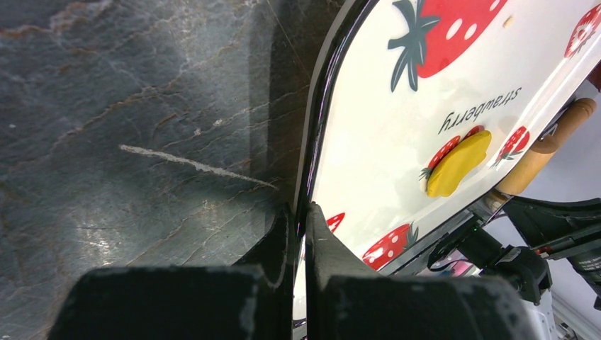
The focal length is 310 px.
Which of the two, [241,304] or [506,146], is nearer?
[241,304]

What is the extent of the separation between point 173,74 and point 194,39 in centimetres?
1.0

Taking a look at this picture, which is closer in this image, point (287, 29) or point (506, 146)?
point (287, 29)

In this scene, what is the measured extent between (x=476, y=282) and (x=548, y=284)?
25.33 inches

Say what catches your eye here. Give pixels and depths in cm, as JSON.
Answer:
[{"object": "dough", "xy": [457, 164], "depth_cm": 25.2}]

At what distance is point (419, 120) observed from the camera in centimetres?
17.7

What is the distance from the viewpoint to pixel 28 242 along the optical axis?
0.274 feet

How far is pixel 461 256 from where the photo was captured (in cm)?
63.3

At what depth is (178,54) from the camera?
7.6 cm

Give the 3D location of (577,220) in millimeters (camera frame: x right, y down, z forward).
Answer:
(362, 65, 404)

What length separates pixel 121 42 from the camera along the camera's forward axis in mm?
67

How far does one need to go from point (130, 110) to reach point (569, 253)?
1.766ft

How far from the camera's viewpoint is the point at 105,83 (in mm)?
70

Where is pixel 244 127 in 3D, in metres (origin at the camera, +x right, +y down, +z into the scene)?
(-0.021, -0.015, 0.104)

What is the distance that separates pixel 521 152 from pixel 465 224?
0.203 meters

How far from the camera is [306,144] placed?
0.118m

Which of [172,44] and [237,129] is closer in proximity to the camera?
[172,44]

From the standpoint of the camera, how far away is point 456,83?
17.5 centimetres
